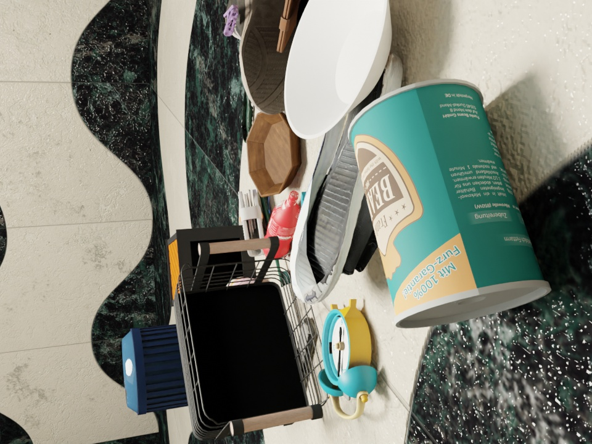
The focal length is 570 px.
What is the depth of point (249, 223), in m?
0.93
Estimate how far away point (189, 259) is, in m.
1.04
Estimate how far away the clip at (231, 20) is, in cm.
72.8
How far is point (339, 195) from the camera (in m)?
0.54
